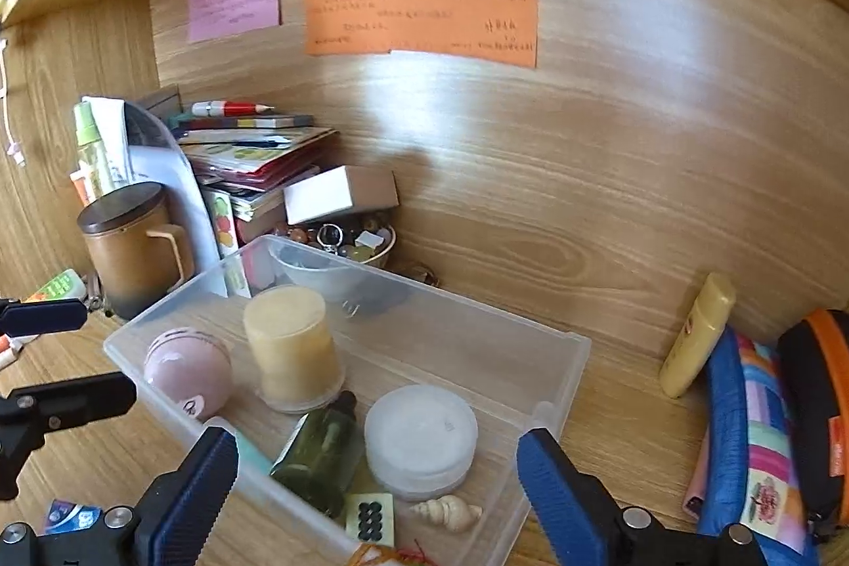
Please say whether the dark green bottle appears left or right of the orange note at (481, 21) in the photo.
left
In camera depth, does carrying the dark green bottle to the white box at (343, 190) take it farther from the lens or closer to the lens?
farther
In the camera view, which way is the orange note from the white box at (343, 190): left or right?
right
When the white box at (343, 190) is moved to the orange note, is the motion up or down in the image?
up
